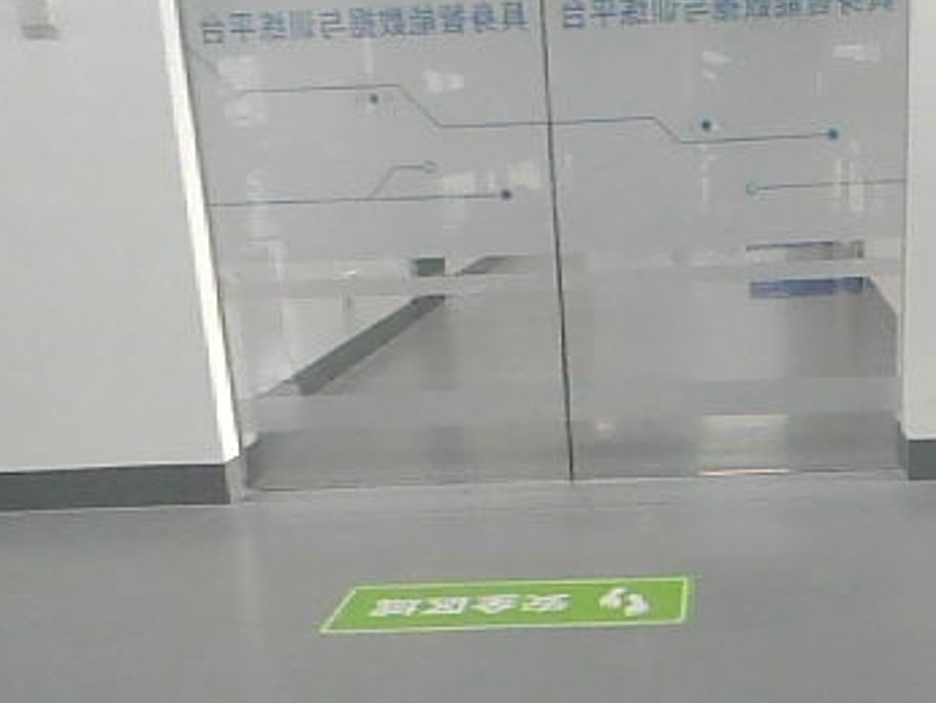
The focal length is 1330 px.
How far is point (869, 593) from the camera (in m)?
2.700
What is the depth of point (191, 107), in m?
3.309
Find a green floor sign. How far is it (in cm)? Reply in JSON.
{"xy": [587, 601], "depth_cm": 274.6}
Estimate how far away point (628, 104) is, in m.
3.250
